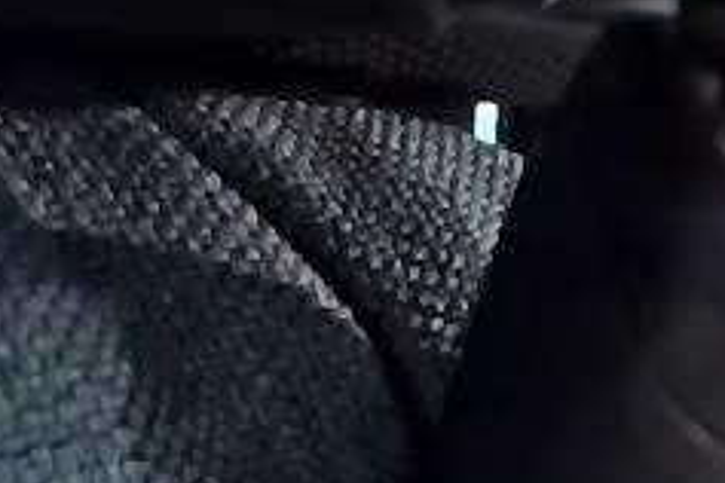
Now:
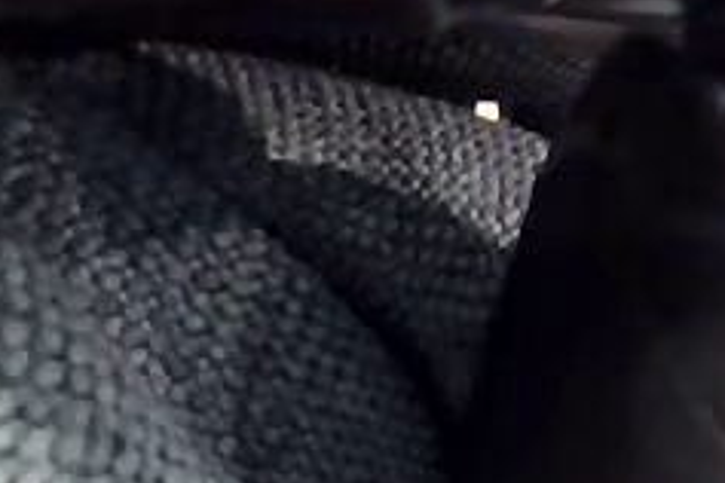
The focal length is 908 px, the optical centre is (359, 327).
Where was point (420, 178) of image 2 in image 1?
moved
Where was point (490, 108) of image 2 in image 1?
moved
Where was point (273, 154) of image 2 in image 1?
moved
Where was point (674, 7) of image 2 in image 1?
on the gripper
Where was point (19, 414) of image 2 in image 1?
moved
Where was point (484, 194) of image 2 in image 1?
moved
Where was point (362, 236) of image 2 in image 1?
moved
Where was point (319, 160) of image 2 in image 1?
moved
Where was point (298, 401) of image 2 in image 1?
moved
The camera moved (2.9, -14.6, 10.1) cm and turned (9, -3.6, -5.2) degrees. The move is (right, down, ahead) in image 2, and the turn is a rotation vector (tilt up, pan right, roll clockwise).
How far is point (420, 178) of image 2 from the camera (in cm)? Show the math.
In image 1: it moved, so can't triangulate
Estimated depth ≈ 6.8 cm
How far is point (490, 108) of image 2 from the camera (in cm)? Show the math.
In image 1: it moved, so can't triangulate
Estimated depth ≈ 7.4 cm
